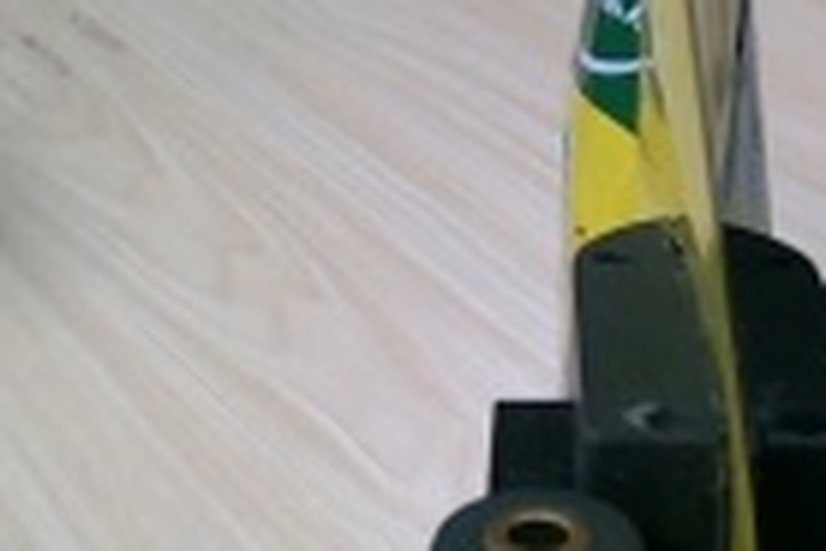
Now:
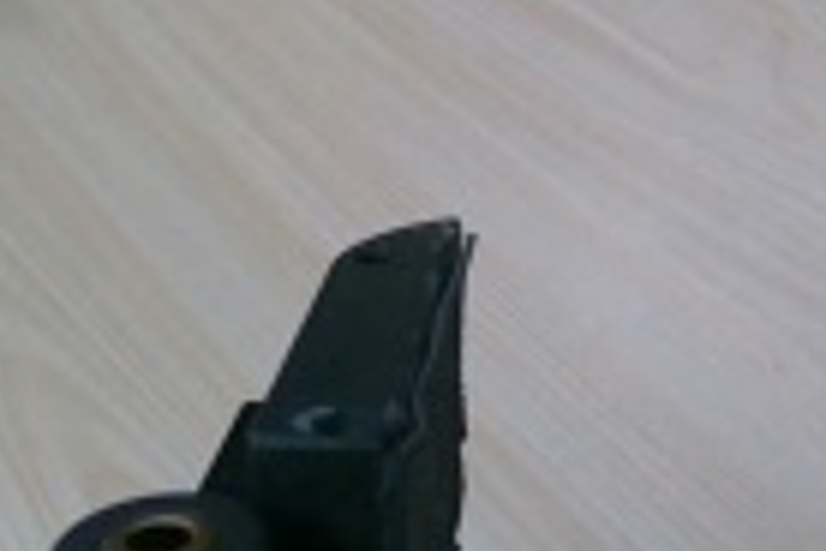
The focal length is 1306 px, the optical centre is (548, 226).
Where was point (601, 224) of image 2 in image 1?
out of view
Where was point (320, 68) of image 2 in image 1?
[117, 465]
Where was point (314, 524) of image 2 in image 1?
on the gripper
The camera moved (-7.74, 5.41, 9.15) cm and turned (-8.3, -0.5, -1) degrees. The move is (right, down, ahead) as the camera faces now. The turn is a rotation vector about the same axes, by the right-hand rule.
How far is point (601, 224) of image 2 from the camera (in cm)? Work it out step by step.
In image 1: out of view, so can't triangulate
Depth by eye ≈ 28.8 cm
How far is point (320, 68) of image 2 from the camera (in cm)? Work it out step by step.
In image 1: (117, 465)
Lens distortion: small
Corrected for the turn = (117, 465) rotated by (8.3, 0.5, 1) degrees = (134, 266)
Shift in y = 266 - 68 = 198 px
Pixels from centre = 266 - 226 = 40 px
Depth = (focal length * move down - pixels from centre * move ahead) / shift = (1306 * 5.41 - 40 * 9.15) / 198 = (7065.46 - 366) / 198 = 6699.46 / 198 = 33.8 cm
